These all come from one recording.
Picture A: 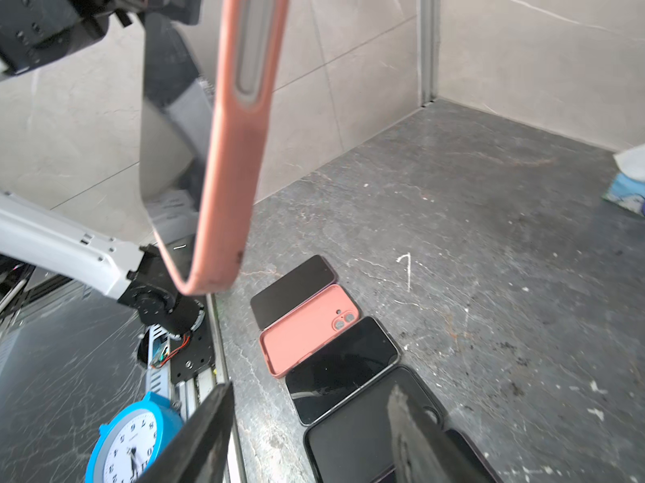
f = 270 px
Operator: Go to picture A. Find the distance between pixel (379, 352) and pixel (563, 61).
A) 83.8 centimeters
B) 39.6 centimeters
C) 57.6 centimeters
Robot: C)
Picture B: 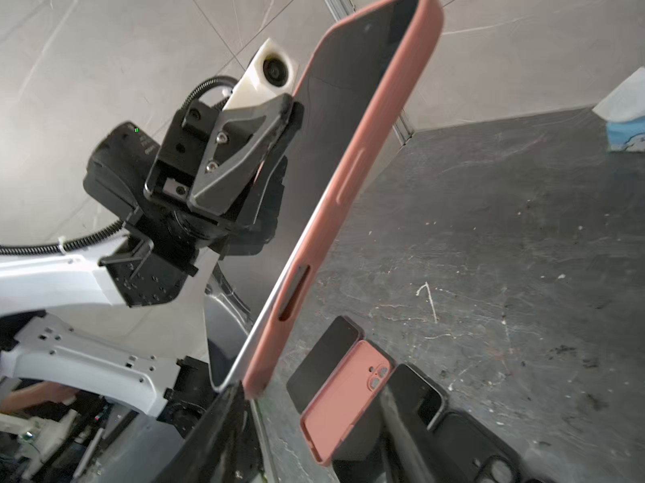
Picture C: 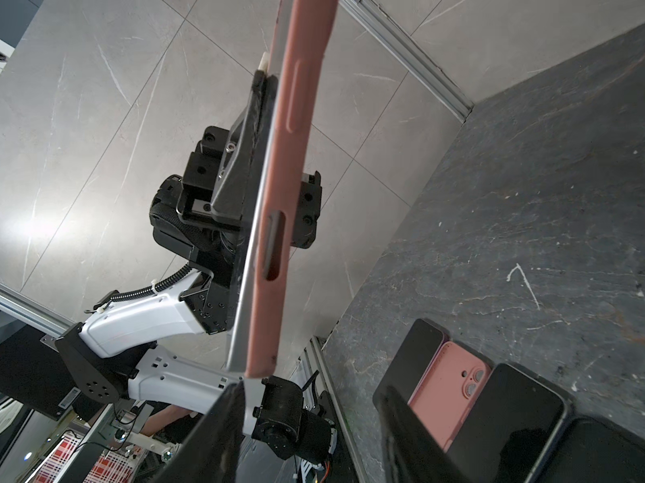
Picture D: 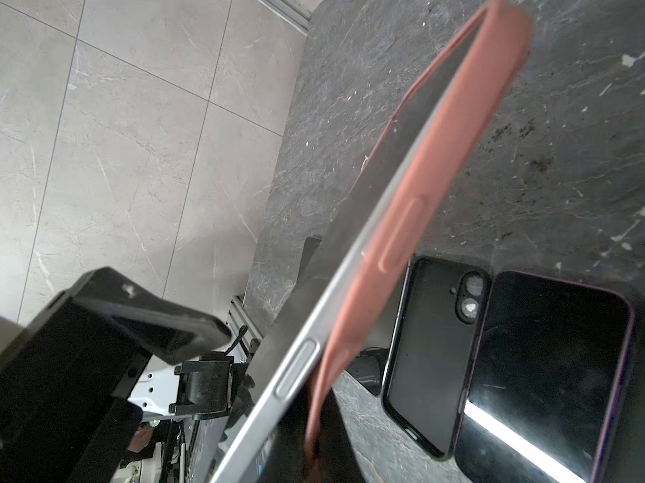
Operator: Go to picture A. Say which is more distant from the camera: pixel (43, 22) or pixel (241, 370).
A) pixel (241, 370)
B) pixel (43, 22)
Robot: A)
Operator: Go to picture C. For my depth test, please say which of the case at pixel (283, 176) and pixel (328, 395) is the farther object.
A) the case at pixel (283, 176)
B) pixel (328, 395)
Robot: B)
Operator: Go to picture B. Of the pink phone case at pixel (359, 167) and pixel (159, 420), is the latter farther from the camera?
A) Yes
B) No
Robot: A)
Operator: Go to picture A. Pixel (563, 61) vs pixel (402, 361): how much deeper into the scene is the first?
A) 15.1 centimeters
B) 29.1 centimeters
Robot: A)
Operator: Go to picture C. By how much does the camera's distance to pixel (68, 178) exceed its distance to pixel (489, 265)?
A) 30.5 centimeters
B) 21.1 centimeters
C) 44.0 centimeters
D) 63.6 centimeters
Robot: B)
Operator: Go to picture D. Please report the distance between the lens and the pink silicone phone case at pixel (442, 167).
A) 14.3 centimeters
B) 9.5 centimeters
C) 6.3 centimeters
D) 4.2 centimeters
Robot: C)
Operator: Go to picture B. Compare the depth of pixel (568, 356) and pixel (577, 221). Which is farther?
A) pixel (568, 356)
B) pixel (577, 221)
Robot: B)
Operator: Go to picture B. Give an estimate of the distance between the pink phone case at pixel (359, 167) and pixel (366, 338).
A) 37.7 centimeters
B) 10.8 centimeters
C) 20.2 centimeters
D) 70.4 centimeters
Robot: A)
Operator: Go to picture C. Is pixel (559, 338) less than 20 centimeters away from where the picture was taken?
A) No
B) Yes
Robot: A)
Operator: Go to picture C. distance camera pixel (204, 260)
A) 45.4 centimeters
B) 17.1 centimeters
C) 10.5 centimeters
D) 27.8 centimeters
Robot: D)
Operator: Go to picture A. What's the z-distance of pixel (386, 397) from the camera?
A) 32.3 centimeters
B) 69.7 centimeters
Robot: A)
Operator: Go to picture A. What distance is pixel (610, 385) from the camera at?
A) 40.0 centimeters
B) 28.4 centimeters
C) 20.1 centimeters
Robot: B)
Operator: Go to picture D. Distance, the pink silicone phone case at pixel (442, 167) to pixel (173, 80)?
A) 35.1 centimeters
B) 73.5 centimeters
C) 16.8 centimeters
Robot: B)
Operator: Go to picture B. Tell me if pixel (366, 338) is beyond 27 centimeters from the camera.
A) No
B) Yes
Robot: B)
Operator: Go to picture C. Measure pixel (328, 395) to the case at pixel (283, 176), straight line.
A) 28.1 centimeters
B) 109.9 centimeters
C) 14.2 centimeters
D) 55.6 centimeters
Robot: D)
